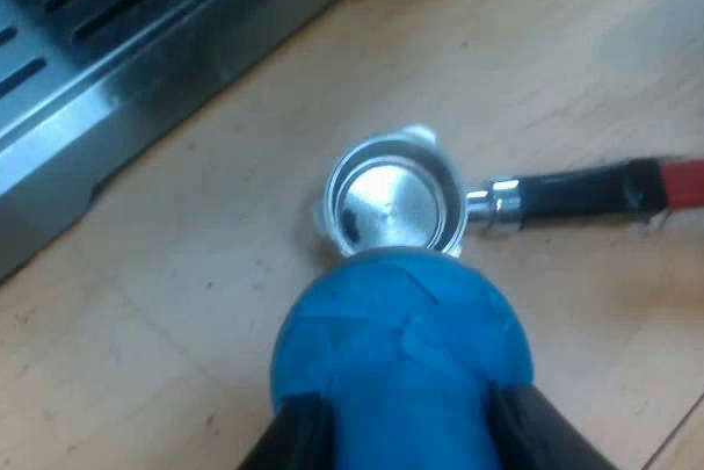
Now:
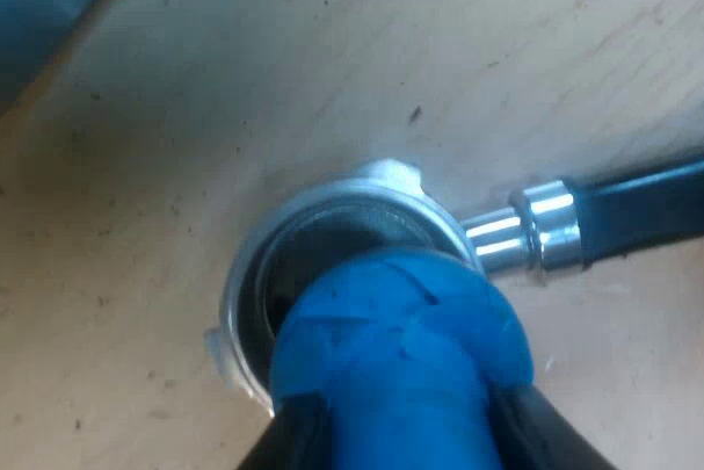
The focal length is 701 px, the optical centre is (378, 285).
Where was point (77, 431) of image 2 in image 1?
[208, 287]
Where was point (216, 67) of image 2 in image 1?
[322, 106]
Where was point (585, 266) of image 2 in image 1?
[521, 225]
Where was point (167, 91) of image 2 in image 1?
[294, 113]
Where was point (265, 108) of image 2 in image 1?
[345, 129]
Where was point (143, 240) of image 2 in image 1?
[267, 186]
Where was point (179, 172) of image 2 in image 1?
[293, 154]
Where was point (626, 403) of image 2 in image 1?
[553, 333]
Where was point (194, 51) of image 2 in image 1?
[311, 96]
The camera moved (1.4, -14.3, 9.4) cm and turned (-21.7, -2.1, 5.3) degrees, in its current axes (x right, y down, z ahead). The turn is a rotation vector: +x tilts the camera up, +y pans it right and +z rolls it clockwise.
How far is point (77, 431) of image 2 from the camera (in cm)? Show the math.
In image 1: (208, 287)
Lens distortion: small
Without the rotation = (208, 287) rotated by (21.7, 2.1, -5.3) degrees = (212, 26)
Shift in y = 26 - 431 = -405 px
Pixels from centre = 26 - 285 = -259 px
Depth = (focal length * move down - pixels from centre * move ahead) / shift = (701 * (-14.3) - (-259) * 9.4) / (-405) = (-10024.3 - (-2434.6)) / (-405) = -7589.7 / (-405) = 18.7 cm
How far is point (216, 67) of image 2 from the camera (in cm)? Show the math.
In image 1: (322, 106)
Lens distortion: small
Without the rotation = (322, 106) rotated by (21.7, 2.1, -5.3) degrees = (306, -217)
Shift in y = -217 - 67 = -284 px
Pixels from centre = -217 - 285 = -502 px
Depth = (focal length * move down - pixels from centre * move ahead) / shift = (701 * (-14.3) - (-502) * 9.4) / (-284) = (-10024.3 - (-4718.8)) / (-284) = -5305.5 / (-284) = 18.7 cm
